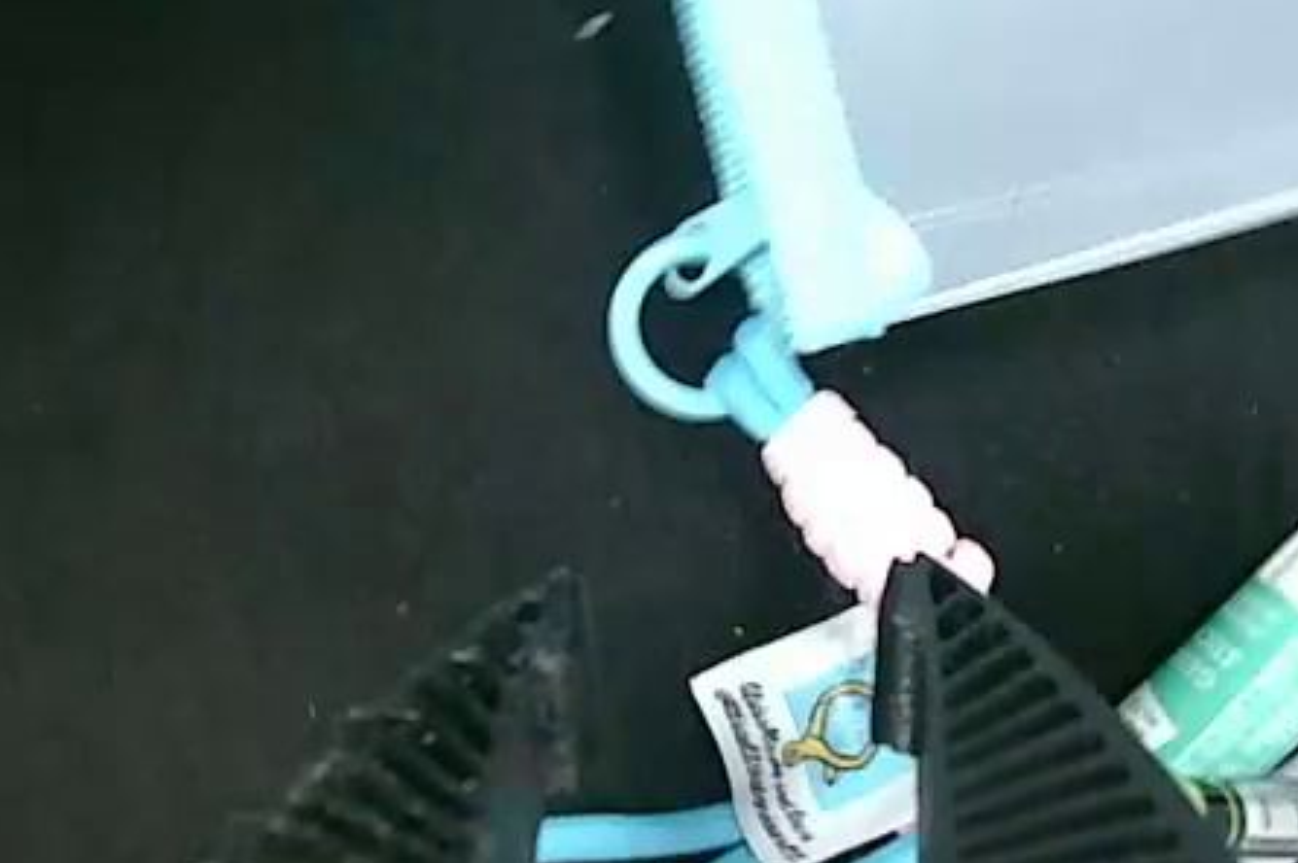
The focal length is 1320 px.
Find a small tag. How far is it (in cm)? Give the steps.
Position in the image: (818, 788)
Edge pixels: (777, 642), (852, 847)
Size in the image = √((852 - 777)² + (847 - 642)²) = 218 px
Real size ≈ 2.9 cm
Depth = focal length · real size / size in the image = 1320 · 2.9 / 218 = 17.6 cm
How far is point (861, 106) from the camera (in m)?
0.169
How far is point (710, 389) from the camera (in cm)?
17.3
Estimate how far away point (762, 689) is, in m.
0.180
